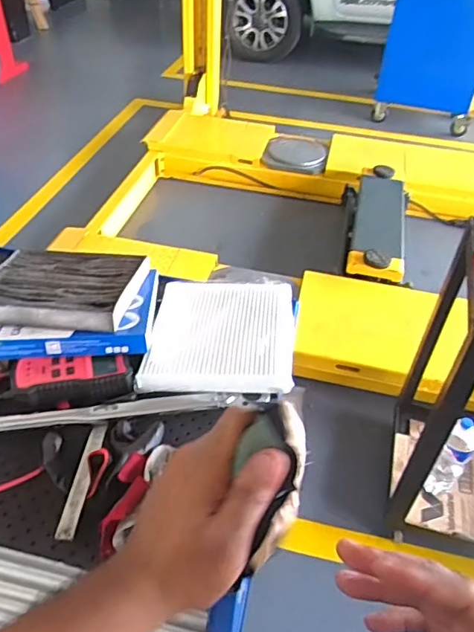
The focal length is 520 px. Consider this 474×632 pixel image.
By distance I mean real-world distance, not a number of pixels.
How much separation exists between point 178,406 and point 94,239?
1.910 metres

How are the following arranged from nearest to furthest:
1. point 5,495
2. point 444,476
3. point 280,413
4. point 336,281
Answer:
point 280,413, point 5,495, point 444,476, point 336,281

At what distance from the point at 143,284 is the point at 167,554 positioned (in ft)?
1.820

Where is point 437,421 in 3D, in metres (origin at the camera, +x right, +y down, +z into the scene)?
(0.509, 0.267, 1.315)

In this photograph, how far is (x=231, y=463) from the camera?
31.8 centimetres

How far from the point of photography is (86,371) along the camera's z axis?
66.5cm

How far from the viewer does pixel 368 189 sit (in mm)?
2774

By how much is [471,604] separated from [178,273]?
210.7cm

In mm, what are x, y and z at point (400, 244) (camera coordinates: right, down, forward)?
(747, -324, 2364)

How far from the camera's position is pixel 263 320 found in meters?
0.746

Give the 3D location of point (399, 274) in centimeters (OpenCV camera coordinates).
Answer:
(70.5, -18.0, 225.2)

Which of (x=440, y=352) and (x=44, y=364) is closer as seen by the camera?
(x=44, y=364)

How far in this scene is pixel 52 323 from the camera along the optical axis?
67.8cm

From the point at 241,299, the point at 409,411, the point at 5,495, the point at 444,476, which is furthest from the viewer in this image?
the point at 409,411

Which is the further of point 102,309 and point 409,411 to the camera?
point 409,411

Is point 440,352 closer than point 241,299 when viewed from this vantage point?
No

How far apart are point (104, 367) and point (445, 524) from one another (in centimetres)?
131.9

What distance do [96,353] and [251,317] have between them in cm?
22.2

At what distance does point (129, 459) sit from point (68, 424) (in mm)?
106

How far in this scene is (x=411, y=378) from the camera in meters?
1.762

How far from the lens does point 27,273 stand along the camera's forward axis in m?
0.778

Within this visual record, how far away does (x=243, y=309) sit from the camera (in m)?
0.763

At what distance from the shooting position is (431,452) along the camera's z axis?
1385 millimetres
